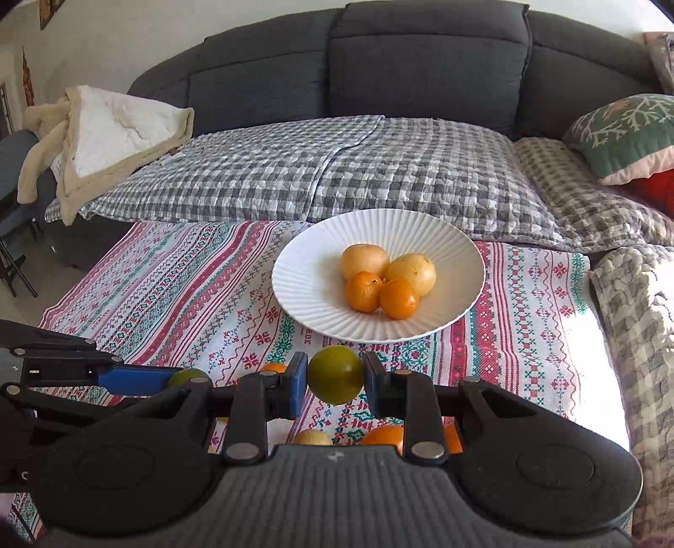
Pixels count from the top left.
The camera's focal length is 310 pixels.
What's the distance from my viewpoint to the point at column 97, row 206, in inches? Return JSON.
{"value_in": 26.7}
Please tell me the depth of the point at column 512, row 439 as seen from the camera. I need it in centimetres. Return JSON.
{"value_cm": 5.2}
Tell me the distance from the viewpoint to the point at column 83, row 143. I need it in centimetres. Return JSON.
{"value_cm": 81.5}
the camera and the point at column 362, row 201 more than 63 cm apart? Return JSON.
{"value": false}
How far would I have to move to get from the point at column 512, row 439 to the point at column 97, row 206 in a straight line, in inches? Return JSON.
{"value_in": 38.5}
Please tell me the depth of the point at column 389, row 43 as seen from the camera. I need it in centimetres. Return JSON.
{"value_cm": 67.9}
